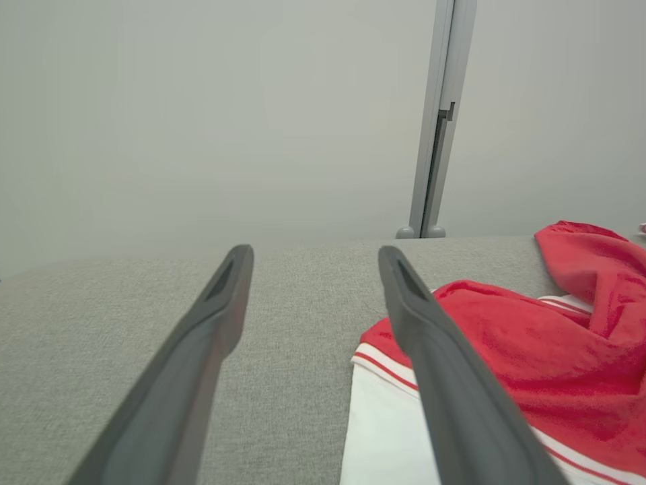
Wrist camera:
Guess how far the spot at <272, 374> is from the lens. (Unit: metres) About 0.238 meters.
the depth at the spot at <159, 68> (metres)? About 0.557 meters.
Which has the larger distance to the camera, the spot at <590, 163> or the spot at <202, 372>? The spot at <590, 163>.
Work out how far the spot at <48, 203> is from the camera's viewpoint. (Unit: metres) About 0.664 meters.
More than 0.28 meters between the camera and the spot at <457, 17>? Yes.
Given 1.6 meters, is the spot at <297, 168> nearer the camera than that? Yes.
